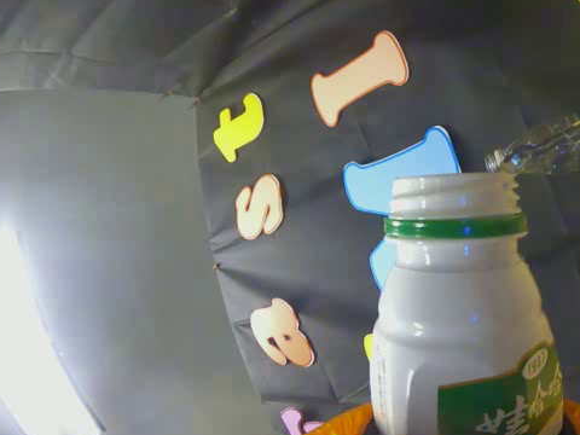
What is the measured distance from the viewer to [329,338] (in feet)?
3.35

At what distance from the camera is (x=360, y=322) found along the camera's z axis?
936mm

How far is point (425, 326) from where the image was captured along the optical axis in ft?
0.29

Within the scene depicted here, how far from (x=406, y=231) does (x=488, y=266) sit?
0.89 inches

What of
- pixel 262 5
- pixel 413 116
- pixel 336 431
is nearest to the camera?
pixel 336 431

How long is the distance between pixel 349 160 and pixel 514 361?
905 millimetres

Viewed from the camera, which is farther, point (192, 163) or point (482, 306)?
point (192, 163)

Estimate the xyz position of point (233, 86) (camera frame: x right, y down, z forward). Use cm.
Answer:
(-23.3, -49.9, 130.6)

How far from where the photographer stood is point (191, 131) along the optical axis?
5.384ft

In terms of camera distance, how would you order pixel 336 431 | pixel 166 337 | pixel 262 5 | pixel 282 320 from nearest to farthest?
1. pixel 336 431
2. pixel 262 5
3. pixel 282 320
4. pixel 166 337

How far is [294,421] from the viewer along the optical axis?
1.17 meters

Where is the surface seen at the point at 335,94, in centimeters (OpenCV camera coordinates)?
(9.4, -36.1, 99.4)

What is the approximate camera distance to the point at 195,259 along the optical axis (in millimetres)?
1537

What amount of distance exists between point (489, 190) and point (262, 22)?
3.825 ft

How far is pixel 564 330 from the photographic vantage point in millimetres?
554

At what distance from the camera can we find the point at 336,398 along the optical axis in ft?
3.35

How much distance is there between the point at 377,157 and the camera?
2.933 ft

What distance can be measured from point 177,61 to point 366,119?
2.358 ft

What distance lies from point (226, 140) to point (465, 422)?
1.36 metres

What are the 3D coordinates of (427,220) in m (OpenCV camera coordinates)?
(0.032, 0.001, 0.090)

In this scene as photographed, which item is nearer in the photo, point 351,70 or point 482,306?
point 482,306

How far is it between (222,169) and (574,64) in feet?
3.67

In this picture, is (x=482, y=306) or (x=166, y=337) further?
(x=166, y=337)
